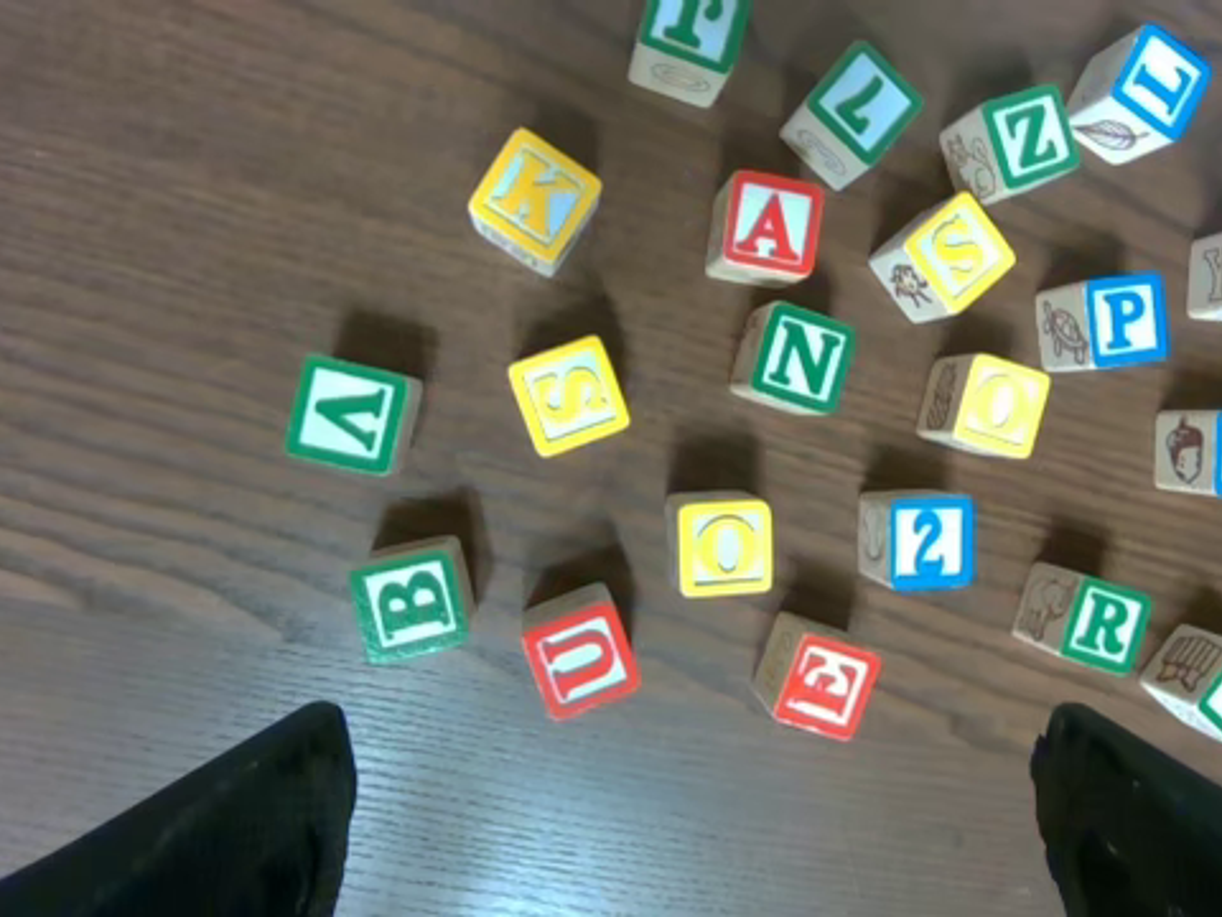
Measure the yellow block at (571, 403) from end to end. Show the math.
Actual size ~ 3.0 cm
Edge pixels: (552, 349), (585, 442)
Size in the image = sqrt((585 - 552)**2 + (442 - 349)**2) = 99 px
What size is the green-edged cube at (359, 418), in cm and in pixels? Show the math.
Actual size ~ 3.2 cm
Edge pixels: (294, 403), (405, 430)
Size in the image = sqrt((405 - 294)**2 + (430 - 403)**2) = 114 px
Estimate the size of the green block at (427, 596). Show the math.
Actual size ~ 3.4 cm
Edge pixels: (356, 614), (470, 586)
Size in the image = sqrt((470 - 356)**2 + (614 - 586)**2) = 117 px
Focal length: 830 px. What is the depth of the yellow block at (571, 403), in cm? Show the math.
Depth = focal length * actual size / size in the image = 830 * 3.0 / 99 = 25.2 cm
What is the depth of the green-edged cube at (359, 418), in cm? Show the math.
Depth = focal length * actual size / size in the image = 830 * 3.2 / 114 = 23.3 cm
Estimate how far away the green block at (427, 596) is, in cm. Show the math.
Depth = focal length * actual size / size in the image = 830 * 3.4 / 117 = 24.1 cm
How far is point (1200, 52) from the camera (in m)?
0.316
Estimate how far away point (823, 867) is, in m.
0.308
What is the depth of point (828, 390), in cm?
26.6
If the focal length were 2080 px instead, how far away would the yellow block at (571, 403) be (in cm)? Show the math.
Depth = focal length * actual size / size in the image = 2080 * 3.0 / 99 = 63.0 cm
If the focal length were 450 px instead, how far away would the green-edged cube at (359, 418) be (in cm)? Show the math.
Depth = focal length * actual size / size in the image = 450 * 3.2 / 114 = 12.6 cm
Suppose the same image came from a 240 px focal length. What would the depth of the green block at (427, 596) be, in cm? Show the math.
Depth = focal length * actual size / size in the image = 240 * 3.4 / 117 = 7.0 cm
